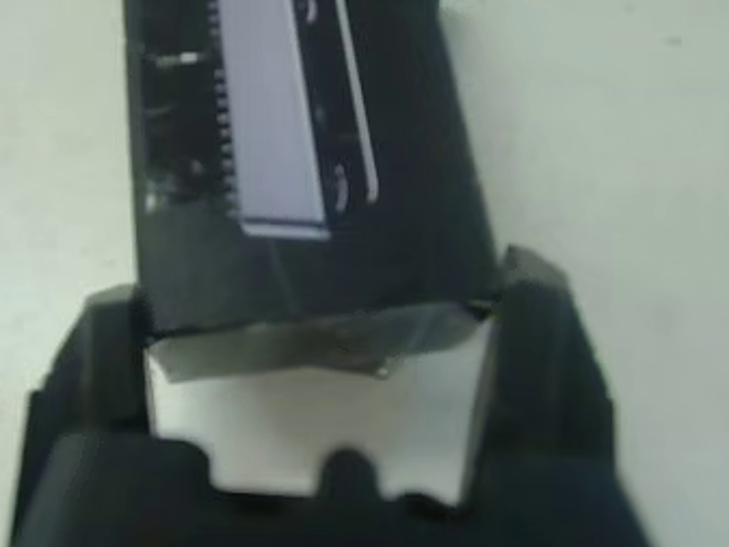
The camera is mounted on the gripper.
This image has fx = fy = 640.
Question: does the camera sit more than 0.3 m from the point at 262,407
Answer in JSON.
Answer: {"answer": false}

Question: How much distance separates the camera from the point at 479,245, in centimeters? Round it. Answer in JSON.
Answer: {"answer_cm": 10}

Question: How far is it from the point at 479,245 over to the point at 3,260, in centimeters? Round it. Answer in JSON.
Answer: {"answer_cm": 11}

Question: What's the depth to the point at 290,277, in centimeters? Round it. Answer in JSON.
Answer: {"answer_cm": 9}

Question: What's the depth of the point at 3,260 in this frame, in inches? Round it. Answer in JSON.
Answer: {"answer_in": 6}

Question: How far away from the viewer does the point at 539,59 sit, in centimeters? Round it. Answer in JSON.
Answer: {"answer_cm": 18}

